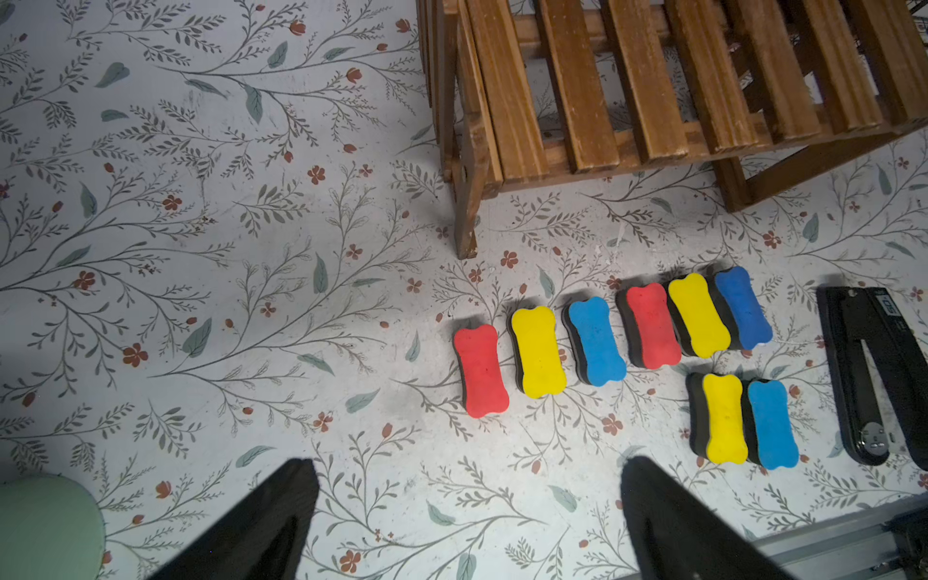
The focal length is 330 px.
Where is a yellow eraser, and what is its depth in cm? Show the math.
Position in the image: (533, 323)
Edge pixels: (518, 355), (558, 348)
Span in pixels = sqrt((558 - 518)**2 + (355 - 348)**2) = 41 px
Real span ~ 3.5 cm
Depth = focal length * real span / span in pixels = 330 * 3.5 / 41 = 28.2 cm
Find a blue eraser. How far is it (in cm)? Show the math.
Position in the image: (587, 315)
Edge pixels: (579, 346), (614, 336)
Span in pixels = sqrt((614 - 579)**2 + (346 - 336)**2) = 36 px
Real span ~ 3.3 cm
Depth = focal length * real span / span in pixels = 330 * 3.3 / 36 = 30.2 cm
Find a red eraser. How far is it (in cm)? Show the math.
Position in the image: (475, 343)
Edge pixels: (462, 375), (500, 368)
Span in pixels = sqrt((500 - 462)**2 + (375 - 368)**2) = 39 px
Real span ~ 3.2 cm
Depth = focal length * real span / span in pixels = 330 * 3.2 / 39 = 27.1 cm
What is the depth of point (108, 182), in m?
0.290
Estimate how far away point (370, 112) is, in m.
0.321
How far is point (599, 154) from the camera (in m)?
0.166
